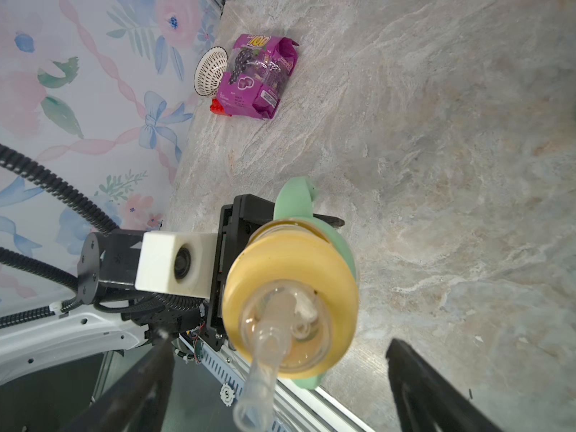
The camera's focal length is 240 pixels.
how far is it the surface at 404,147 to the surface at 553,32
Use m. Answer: Approx. 0.210 meters.
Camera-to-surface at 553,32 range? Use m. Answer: Approx. 0.314 meters.
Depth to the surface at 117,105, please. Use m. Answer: Approx. 0.597 meters.
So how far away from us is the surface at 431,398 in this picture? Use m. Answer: Approx. 0.068 meters.
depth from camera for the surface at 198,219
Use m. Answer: Approx. 0.621 meters.
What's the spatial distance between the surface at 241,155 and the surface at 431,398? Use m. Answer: Approx. 0.554 meters.
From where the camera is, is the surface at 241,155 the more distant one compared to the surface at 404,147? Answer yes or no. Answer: Yes.
